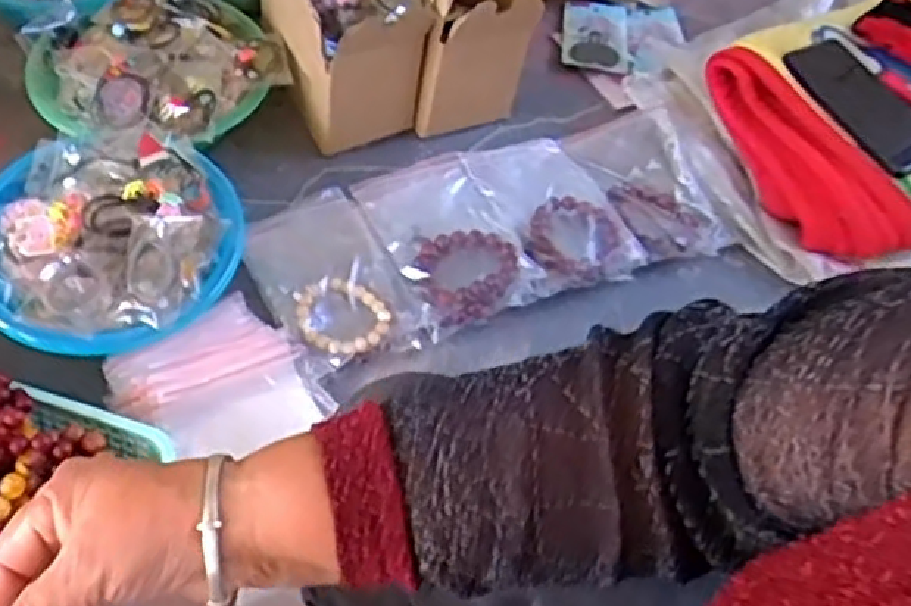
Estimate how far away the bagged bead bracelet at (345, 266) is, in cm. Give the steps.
Edges: (283, 211), (371, 356)
Actual size ≈ 15.1 cm
Apparent size = √((371 − 283)² + (356 − 211)²) = 170 px
Focal length ≈ 900 px
Depth = focal length × actual size / apparent size = 900 × 15.1 / 170 = 79.9 cm
